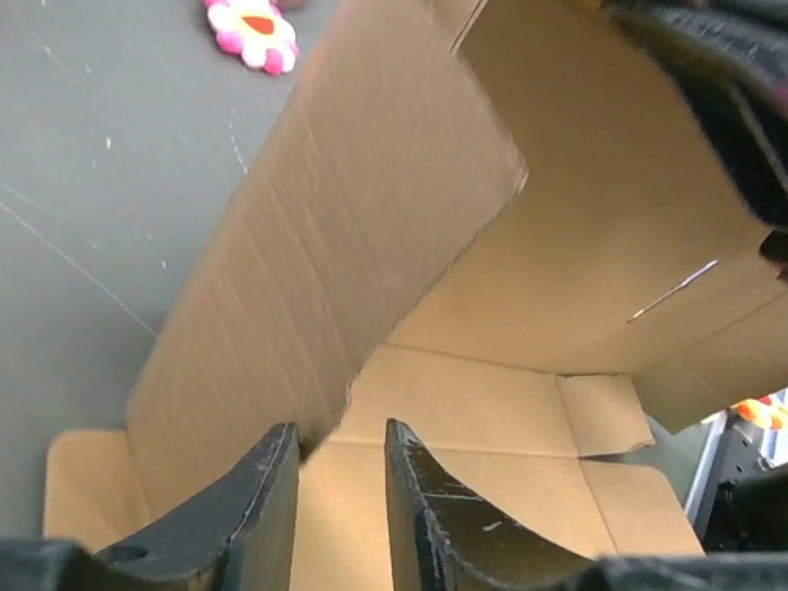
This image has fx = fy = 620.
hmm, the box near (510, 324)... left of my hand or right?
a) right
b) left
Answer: a)
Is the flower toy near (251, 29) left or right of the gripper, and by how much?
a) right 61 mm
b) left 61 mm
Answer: b)
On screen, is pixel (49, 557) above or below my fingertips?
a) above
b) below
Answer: b)
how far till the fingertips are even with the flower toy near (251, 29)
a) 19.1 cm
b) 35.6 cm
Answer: b)
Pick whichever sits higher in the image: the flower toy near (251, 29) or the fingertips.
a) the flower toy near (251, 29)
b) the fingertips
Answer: a)
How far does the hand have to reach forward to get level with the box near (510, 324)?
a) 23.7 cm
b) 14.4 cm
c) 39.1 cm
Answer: b)
